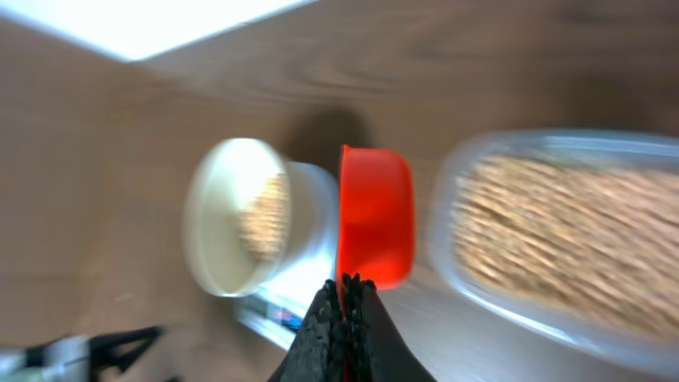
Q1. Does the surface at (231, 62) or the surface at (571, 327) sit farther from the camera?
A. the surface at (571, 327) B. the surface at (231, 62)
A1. B.

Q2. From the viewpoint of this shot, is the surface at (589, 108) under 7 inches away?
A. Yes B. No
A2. B.

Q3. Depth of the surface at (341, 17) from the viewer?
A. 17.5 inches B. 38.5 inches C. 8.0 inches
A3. A.

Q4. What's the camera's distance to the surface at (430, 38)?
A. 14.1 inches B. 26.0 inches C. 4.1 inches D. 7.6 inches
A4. A.

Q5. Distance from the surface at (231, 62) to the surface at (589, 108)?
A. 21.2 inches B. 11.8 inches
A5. A.

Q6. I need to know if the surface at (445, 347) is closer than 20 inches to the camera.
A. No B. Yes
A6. B.

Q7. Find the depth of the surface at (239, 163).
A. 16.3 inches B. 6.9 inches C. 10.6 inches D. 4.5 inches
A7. A.

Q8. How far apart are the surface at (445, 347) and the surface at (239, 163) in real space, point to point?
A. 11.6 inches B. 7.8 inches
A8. A.

